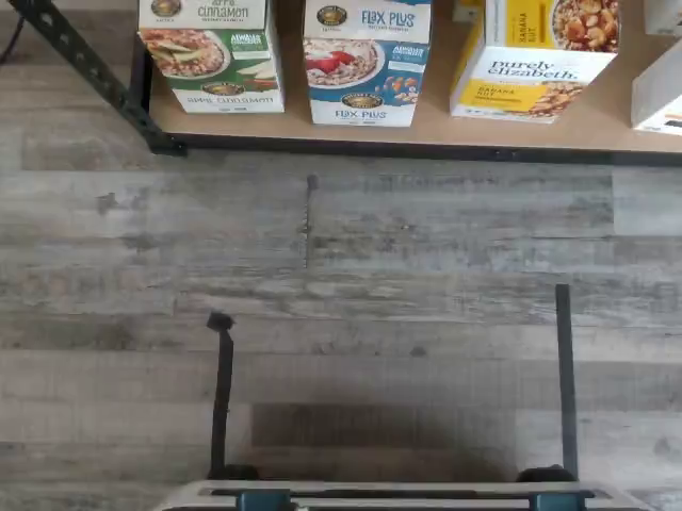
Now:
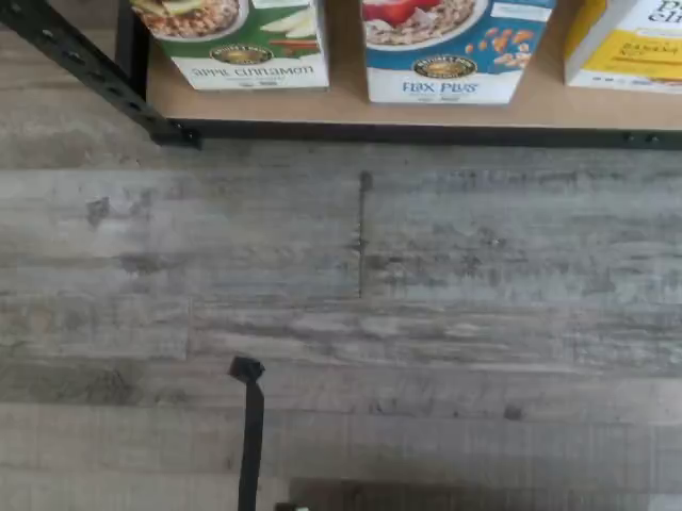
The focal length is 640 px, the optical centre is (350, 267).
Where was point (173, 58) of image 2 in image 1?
[173, 89]
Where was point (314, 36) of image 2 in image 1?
[274, 78]
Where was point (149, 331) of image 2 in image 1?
[145, 294]
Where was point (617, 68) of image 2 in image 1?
[480, 104]
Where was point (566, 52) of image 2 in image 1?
[450, 92]
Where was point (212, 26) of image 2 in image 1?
[204, 69]
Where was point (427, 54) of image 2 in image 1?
[350, 92]
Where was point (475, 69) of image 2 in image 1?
[383, 102]
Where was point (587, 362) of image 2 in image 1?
[471, 314]
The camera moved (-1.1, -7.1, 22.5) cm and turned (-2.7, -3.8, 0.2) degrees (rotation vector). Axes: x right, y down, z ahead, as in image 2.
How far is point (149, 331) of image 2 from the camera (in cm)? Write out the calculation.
Same point in image 1: (145, 294)
Lens distortion: small
Without the rotation = (145, 294) rotated by (2.7, 3.8, -0.2) degrees = (191, 264)
Parallax in y = 264 - 331 = -67 px
Pixels from centre = 264 - 267 = -3 px
Depth = (focal length * move down - pixels from centre * move ahead) / parallax = (640 * (-7.1) - (-3) * 22.5) / (-67) = (-4544 - (-67.5)) / (-67) = -4476.5 / (-67) = 66.8 cm
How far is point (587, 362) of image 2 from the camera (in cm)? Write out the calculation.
Same point in image 1: (471, 314)
Lens distortion: small
Without the rotation = (471, 314) rotated by (2.7, 3.8, -0.2) degrees = (515, 284)
Parallax in y = 284 - 362 = -78 px
Pixels from centre = 284 - 267 = 17 px
Depth = (focal length * move down - pixels from centre * move ahead) / parallax = (640 * (-7.1) - 17 * 22.5) / (-78) = (-4544 - 382.5) / (-78) = -4926.5 / (-78) = 63.2 cm
